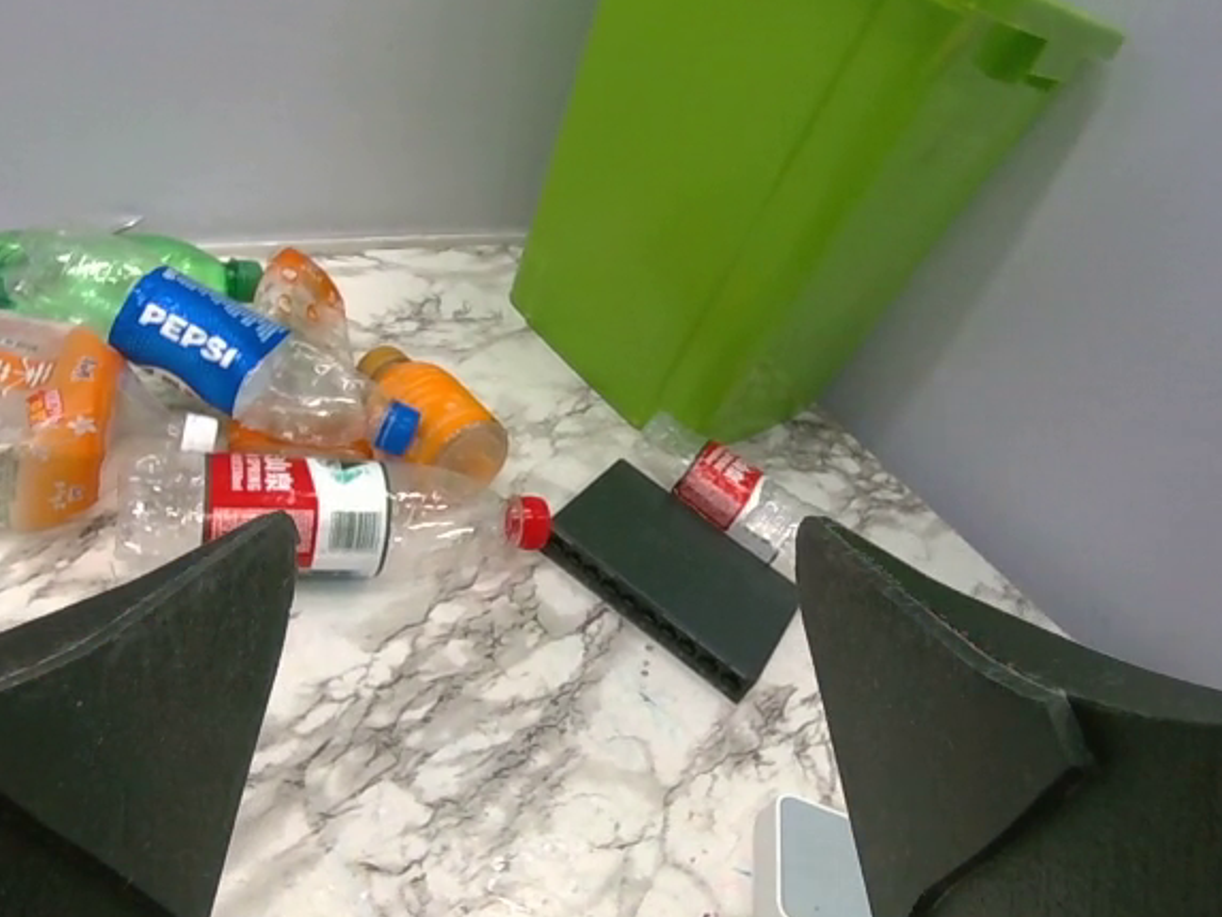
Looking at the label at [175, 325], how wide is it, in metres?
0.052 metres
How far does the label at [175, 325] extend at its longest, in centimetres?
7.5 centimetres
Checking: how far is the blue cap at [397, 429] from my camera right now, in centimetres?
48.0 centimetres
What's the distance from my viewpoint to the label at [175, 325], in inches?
17.7 inches
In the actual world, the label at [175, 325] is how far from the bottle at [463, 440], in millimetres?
171 millimetres
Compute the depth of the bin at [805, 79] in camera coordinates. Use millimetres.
496 millimetres
